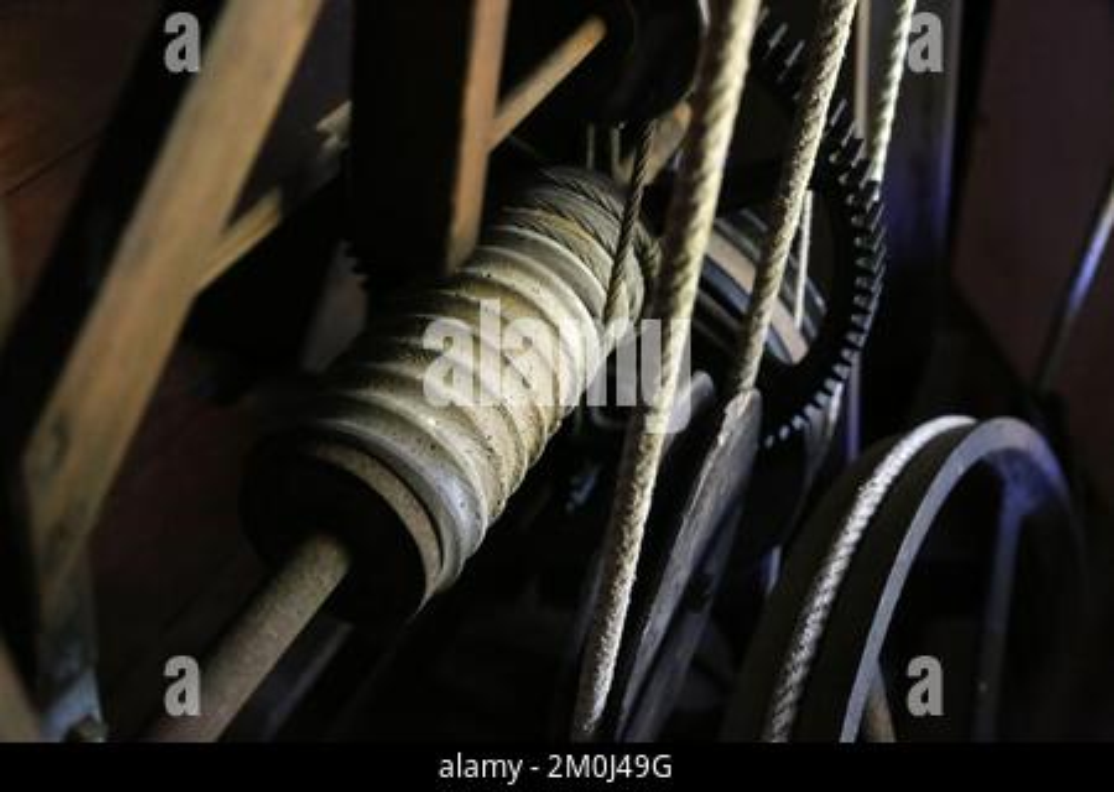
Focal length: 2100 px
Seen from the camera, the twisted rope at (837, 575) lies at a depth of 139 cm.
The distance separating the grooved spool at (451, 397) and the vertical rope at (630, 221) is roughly 19 cm.
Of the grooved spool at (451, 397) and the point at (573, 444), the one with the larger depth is the point at (573, 444).
